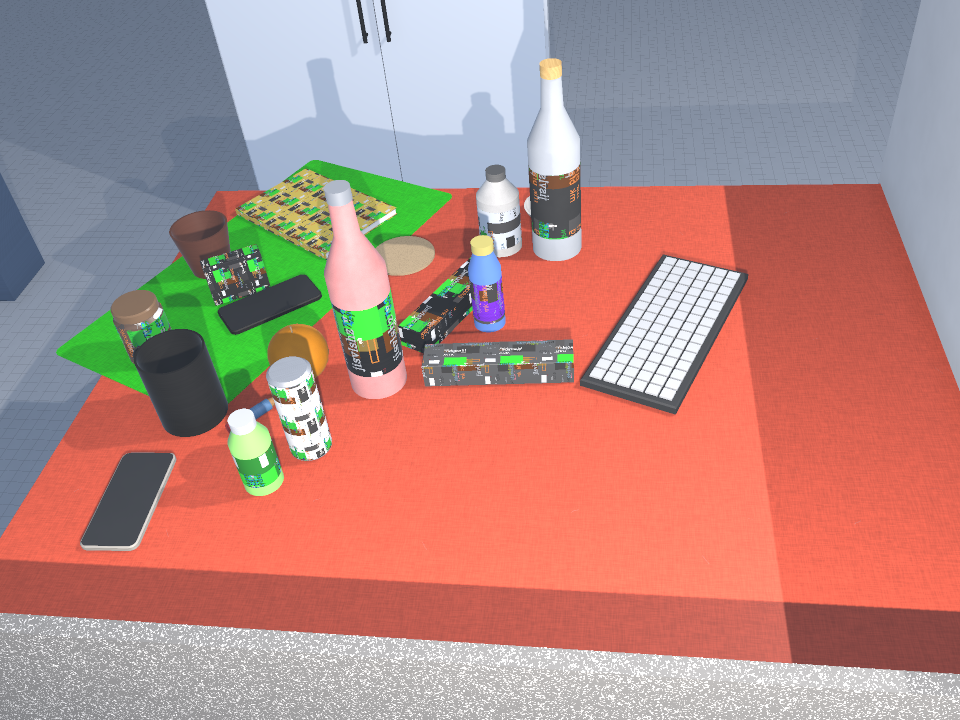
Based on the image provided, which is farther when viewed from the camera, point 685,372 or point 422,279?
point 422,279

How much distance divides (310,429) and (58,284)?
1.92m

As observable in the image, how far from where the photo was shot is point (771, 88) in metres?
3.20

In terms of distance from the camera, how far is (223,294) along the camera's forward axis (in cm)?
137.8

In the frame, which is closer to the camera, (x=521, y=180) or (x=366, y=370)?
(x=366, y=370)

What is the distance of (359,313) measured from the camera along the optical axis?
1106mm

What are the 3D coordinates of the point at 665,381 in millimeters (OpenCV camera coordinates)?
(237, 27, 1160)

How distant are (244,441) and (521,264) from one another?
546 mm

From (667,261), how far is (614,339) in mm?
194

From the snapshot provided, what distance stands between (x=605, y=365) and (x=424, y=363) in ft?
0.78

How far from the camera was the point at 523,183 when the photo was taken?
2574 millimetres

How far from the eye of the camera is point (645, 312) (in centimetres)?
126.1

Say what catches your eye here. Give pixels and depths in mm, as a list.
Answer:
- box (235,274): 1366 mm
- coaster (406,254): 1437 mm

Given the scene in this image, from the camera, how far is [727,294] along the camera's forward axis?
4.184ft

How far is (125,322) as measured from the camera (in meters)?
1.23

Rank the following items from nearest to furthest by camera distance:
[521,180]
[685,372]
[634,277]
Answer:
[685,372] < [634,277] < [521,180]

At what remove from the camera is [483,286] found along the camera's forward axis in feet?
4.04

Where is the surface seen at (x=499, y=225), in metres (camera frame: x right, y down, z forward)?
(0.030, -0.204, 1.379)
